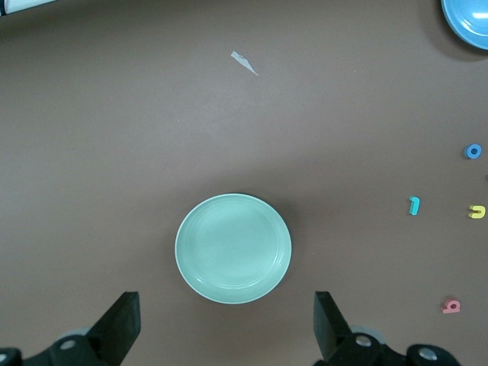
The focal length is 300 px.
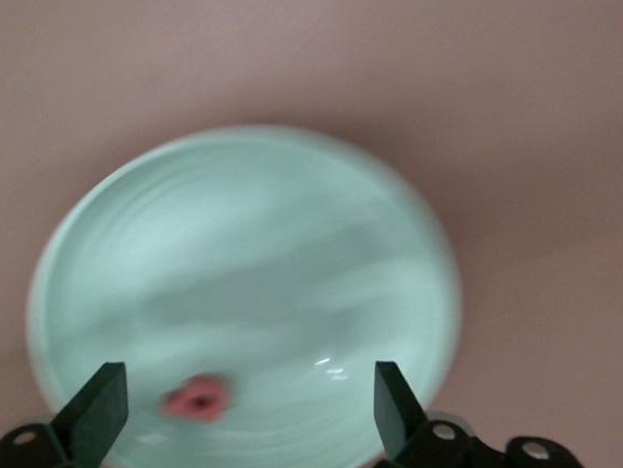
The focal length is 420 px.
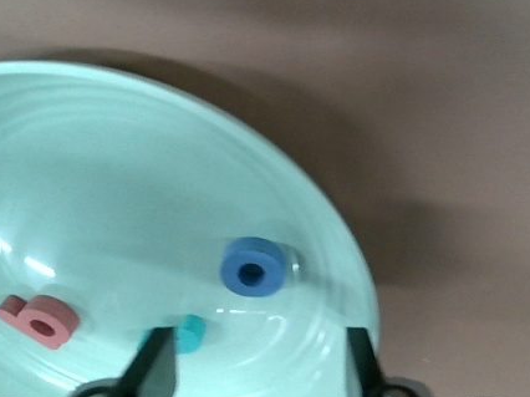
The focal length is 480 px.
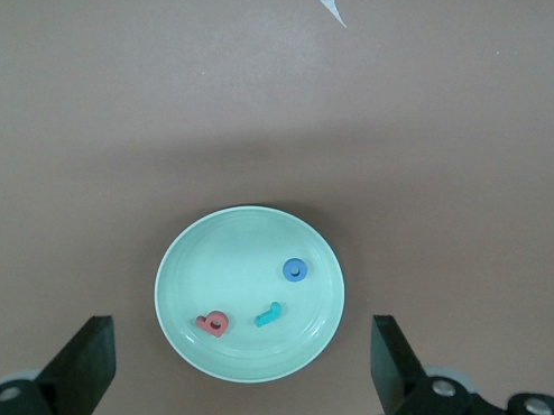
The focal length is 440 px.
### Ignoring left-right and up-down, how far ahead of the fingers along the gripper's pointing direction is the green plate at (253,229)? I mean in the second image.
About 45 mm.

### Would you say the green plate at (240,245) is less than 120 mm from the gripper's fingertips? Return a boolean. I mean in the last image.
false

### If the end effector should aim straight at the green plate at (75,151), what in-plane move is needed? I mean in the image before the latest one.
About 66 mm left and 68 mm up.

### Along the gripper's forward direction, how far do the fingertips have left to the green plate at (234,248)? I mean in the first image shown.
355 mm.

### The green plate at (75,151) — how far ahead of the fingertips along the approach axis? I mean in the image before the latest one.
That'd be 13 mm.

